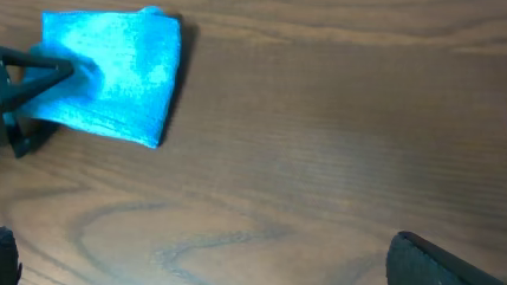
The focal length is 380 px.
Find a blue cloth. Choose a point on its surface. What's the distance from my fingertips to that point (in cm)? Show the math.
Where the fingertips would meet: pixel (196, 261), depth: about 9.5 cm
Blue cloth: pixel (121, 45), depth: about 38.5 cm
Forward = object depth - fingertip depth = 38.5 - 9.5 = 29.0 cm
Right of the fingertips: about -7.6 cm
Down from the fingertips: about -11.0 cm
Total distance = sqrt(forward^2 + right^2 + down^2) = sqrt(29.0^2 + (-7.6)^2 + (-11.0)^2) = 31.9 cm
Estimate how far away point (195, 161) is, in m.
0.355
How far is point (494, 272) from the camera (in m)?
0.260
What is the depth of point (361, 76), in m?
0.345
